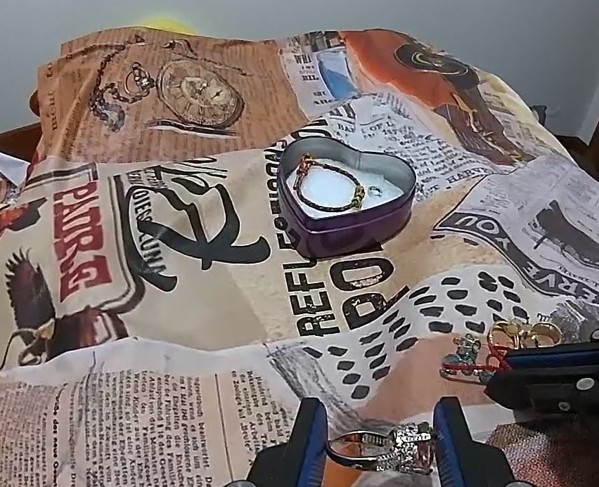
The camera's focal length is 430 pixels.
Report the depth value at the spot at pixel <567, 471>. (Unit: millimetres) 122
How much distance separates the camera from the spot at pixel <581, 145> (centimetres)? 194.7
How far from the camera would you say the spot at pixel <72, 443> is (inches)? 6.6
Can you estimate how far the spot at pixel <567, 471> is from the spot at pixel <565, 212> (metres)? 0.278
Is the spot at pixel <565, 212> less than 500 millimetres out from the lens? yes
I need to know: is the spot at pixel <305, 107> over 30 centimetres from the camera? yes
